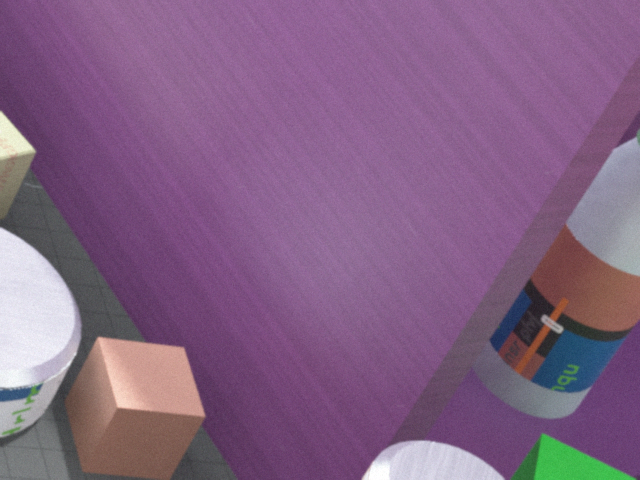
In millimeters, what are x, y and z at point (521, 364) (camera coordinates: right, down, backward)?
(78, 48, -938)

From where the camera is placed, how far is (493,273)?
76.8 cm

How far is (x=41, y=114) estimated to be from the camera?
0.949 meters

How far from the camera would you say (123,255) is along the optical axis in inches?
36.06

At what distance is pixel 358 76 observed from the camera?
0.808 meters

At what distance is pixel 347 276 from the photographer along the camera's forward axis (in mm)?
821

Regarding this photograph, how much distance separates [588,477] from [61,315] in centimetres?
19.4

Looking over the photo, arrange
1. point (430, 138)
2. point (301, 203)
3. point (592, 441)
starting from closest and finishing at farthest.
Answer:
point (430, 138) → point (301, 203) → point (592, 441)

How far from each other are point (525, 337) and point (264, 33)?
17.2cm

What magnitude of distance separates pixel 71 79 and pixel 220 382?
0.139 m

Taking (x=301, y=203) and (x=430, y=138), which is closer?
(x=430, y=138)

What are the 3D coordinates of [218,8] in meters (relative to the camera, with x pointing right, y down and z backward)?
(-0.036, -0.082, -0.861)

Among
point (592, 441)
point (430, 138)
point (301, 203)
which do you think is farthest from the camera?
point (592, 441)

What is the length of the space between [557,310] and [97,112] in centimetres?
19.0

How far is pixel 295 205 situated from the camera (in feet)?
2.749

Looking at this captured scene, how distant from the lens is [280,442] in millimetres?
855

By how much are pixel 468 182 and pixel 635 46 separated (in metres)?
0.083

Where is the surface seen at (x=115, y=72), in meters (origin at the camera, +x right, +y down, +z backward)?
(-0.077, -0.063, -0.910)

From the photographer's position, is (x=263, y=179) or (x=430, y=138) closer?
(x=430, y=138)

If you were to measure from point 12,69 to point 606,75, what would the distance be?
12.42 inches

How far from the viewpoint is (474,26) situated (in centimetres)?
76.5

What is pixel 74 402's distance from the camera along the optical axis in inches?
33.77
